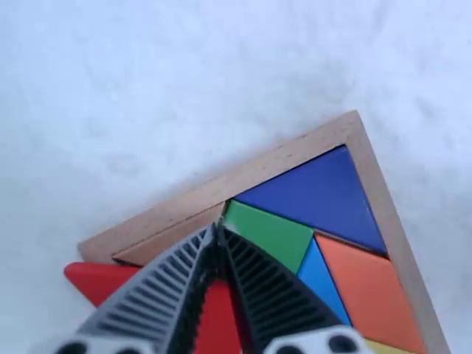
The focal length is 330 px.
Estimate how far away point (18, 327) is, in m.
0.136
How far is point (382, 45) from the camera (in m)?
0.133
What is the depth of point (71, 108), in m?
0.127
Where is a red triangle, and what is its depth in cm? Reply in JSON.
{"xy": [92, 279], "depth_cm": 12.8}
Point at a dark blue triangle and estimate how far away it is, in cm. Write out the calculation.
Location: (317, 192)
Opposite edges: (310, 225), (340, 146)
Apparent size = √((340 - 310)² + (225 - 146)²) = 85 px
Real size ≈ 3.3 cm
Depth = focal length × real size / apparent size = 330 × 3.3 / 85 = 12.8 cm
